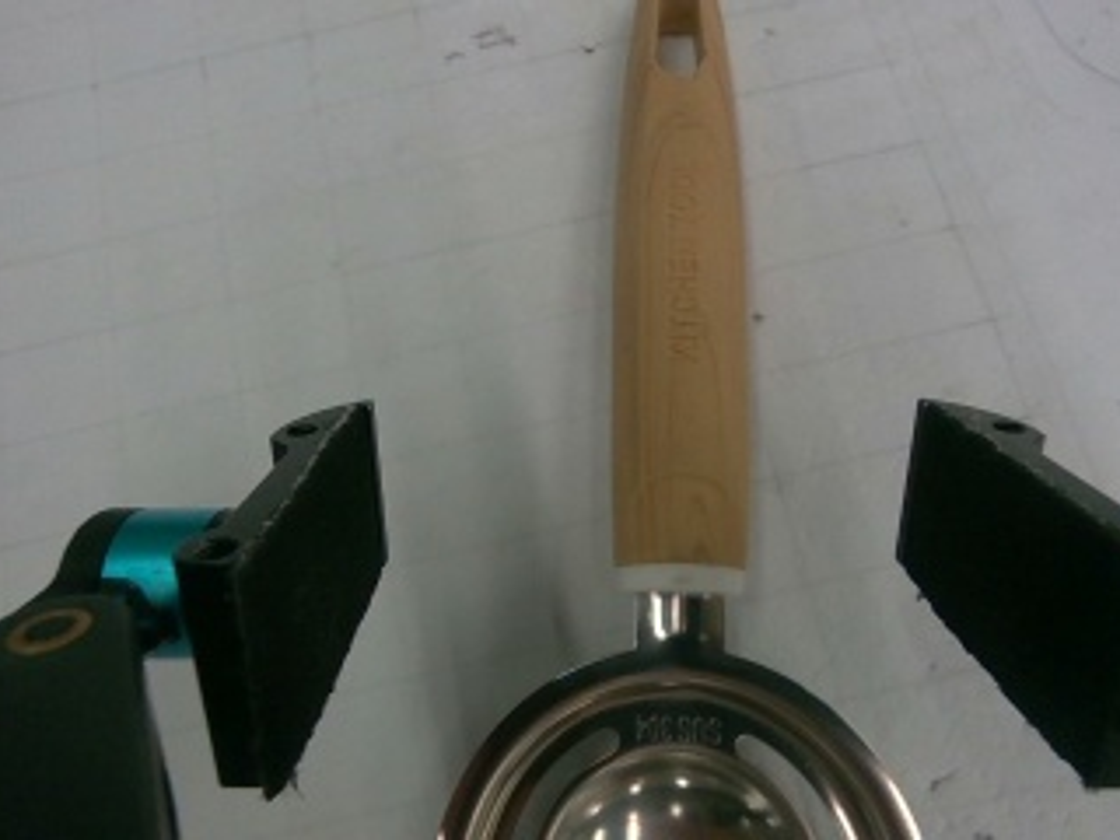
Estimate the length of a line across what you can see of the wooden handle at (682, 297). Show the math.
Real size ~ 2.2 cm
Opposite edges: (614, 297), (747, 297)
Size in pixels = 747 - 614 = 133 px
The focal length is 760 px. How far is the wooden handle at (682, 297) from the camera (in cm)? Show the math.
Distance = focal length * real size / size in pixels = 760 * 2.2 / 133 = 12.6 cm
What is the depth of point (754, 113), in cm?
15.5
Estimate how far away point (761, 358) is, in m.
0.142
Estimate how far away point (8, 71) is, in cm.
17.0
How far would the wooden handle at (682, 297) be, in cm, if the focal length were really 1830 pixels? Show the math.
Distance = focal length * real size / size in pixels = 1830 * 2.2 / 133 = 30.3 cm
